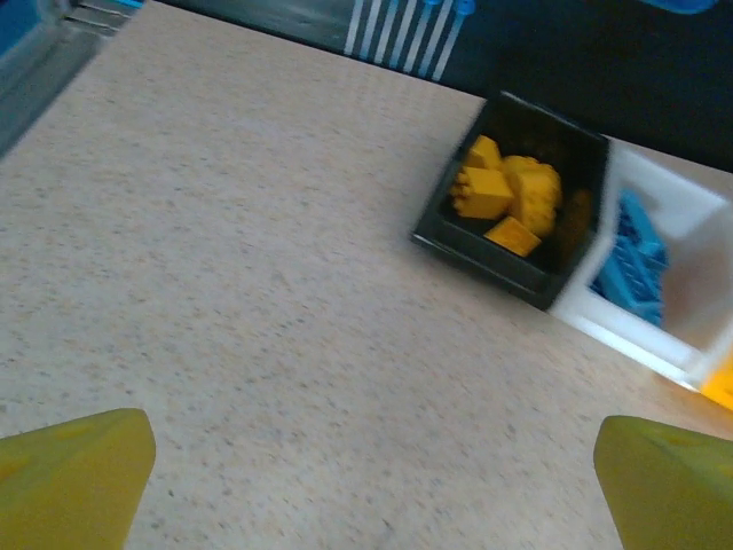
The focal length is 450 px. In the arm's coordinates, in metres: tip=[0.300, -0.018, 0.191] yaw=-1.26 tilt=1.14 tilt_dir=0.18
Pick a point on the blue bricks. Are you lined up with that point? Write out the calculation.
Blue bricks: pixel (636, 258)
Where the gripper would land if lowered vertically: (281, 539)
Gap right in the image ≈ 0.258 m
Gap up in the image ≈ 0.202 m
Image right, in the arm's axes = (cos(yaw), sin(yaw)) = (cos(-1.26), sin(-1.26)) = (0.306, -0.952)
Image up, in the arm's axes = (-sin(yaw), cos(yaw)) = (0.952, 0.306)
Move = gap right × image right + gap up × image up = 0.258 × (0.306, -0.952) + 0.202 × (0.952, 0.306) = (0.271, -0.184) m
Goal = tip + move = (0.300, -0.018) + (0.271, -0.184) = (0.571, -0.202) m
Length of the move = √(0.271² + (-0.184)²) = 0.328 m
Lined up (within 0.02 m)? 0.328 ≥ 0.02, so no
